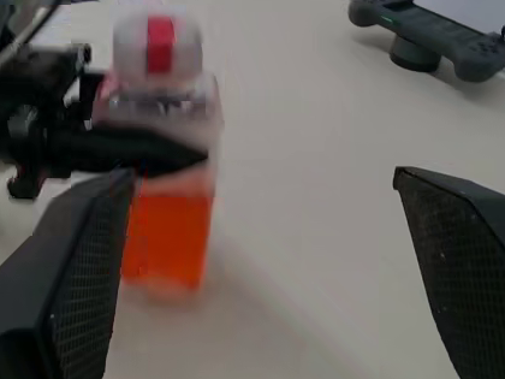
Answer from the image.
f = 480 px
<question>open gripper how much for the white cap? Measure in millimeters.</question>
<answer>38</answer>
